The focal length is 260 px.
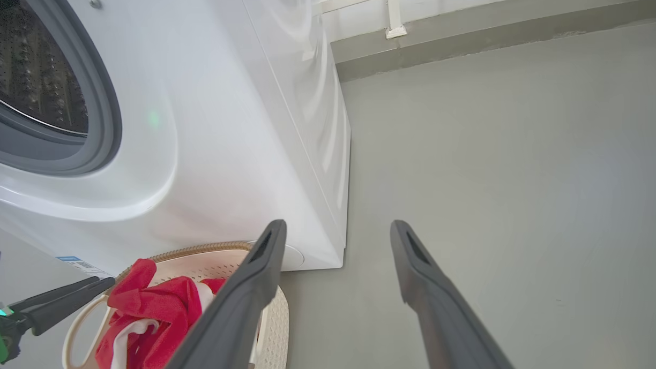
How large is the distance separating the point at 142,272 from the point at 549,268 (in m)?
0.56

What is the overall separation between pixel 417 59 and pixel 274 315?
885 mm

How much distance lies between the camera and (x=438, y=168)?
0.55 meters

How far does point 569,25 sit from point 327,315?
41.85 inches

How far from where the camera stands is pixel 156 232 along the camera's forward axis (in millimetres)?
400

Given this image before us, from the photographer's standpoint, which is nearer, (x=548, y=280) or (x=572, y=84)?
(x=548, y=280)

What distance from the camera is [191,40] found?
0.19m

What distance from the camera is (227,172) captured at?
0.29m

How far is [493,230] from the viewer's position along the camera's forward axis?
429mm

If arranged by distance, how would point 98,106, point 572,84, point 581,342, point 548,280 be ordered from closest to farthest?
point 98,106, point 581,342, point 548,280, point 572,84

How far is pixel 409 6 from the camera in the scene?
97.3 cm

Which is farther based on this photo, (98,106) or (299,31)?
(299,31)

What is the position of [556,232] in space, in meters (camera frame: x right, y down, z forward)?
(0.348, 0.074, 0.398)

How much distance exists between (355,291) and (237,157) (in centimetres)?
28.6

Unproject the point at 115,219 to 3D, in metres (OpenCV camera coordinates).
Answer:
(-0.314, 0.052, 0.384)

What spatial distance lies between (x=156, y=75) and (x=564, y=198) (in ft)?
1.92

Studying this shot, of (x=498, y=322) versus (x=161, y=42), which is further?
(x=498, y=322)

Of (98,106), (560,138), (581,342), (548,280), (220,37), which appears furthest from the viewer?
(560,138)

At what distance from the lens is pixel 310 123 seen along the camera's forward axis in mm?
353

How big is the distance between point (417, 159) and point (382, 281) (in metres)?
0.29

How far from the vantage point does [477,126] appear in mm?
610

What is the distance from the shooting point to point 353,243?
488 millimetres

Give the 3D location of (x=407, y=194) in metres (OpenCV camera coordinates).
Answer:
(0.158, 0.020, 0.532)
